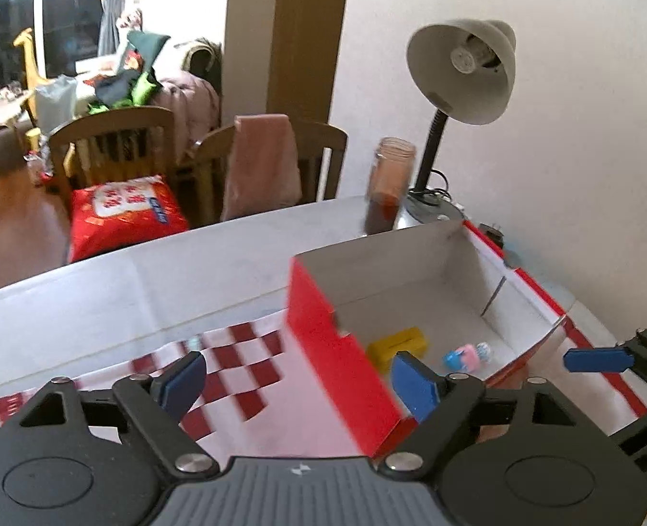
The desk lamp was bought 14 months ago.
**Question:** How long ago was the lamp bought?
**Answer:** 14 months ago

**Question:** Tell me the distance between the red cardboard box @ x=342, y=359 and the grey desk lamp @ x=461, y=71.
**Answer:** As the crow flies, the red cardboard box @ x=342, y=359 to the grey desk lamp @ x=461, y=71 is 36.9cm.

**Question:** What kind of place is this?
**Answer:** A room in a home

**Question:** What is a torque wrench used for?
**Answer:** It tightens bolts or nuts to a set torque.

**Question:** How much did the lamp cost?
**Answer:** I can't tell the lamp's price from a photo.

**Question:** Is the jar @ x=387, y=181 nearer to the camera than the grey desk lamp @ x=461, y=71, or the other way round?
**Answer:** From the camera's viewpoint, the closer of the grey desk lamp @ x=461, y=71 and the jar @ x=387, y=181 is the grey desk lamp.

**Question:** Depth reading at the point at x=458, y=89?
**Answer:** From the viewpoint of this photo, the point at x=458, y=89 is 40.1cm away.

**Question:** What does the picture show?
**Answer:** A gripper is held over a table with an open red and white box, a desk lamp and a jar, with wooden chairs and a cluttered room behind.

